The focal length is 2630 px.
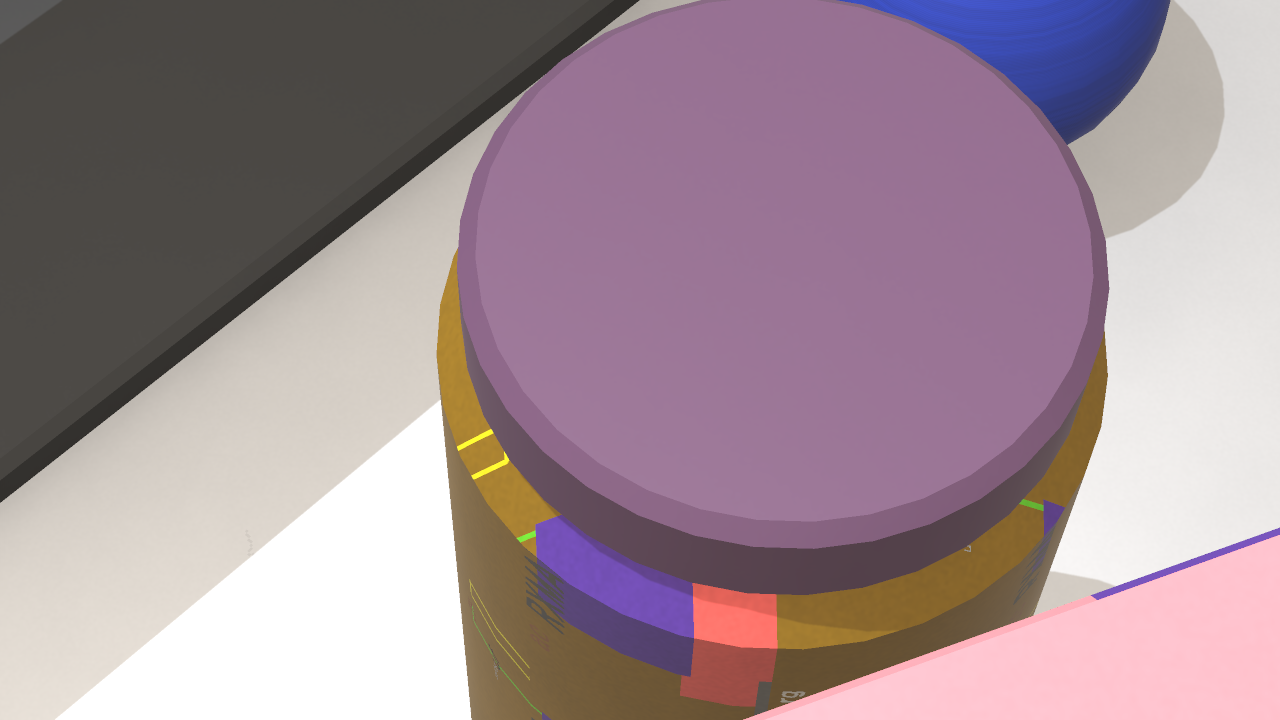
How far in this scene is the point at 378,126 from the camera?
450 mm

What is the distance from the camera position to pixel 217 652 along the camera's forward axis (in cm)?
41.2

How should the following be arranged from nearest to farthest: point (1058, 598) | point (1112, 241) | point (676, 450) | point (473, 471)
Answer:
point (676, 450) < point (473, 471) < point (1058, 598) < point (1112, 241)

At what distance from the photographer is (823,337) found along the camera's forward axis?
27.0cm

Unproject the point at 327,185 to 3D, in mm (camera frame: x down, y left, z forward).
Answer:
(-29, 53, 444)

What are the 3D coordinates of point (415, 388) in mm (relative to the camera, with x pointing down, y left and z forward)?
(5, 37, 437)

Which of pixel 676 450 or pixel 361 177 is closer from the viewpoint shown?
pixel 676 450

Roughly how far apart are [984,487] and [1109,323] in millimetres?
189

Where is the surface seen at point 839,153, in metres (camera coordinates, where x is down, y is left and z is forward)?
(-0.022, -0.021, 0.281)

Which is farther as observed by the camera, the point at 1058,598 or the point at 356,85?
the point at 356,85

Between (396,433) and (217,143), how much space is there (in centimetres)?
6.1

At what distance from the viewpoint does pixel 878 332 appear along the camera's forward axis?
0.270m

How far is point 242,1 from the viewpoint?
1.519ft

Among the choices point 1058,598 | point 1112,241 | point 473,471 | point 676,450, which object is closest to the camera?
point 676,450

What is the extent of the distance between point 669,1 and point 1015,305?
0.710 feet

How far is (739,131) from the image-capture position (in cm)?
28.2

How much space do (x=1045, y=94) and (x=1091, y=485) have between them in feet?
0.212

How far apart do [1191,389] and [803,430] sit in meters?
0.191

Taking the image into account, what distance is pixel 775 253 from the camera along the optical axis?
0.275 m

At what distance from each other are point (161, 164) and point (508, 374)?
0.194 metres

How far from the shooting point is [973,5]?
408mm

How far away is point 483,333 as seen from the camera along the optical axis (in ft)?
0.886
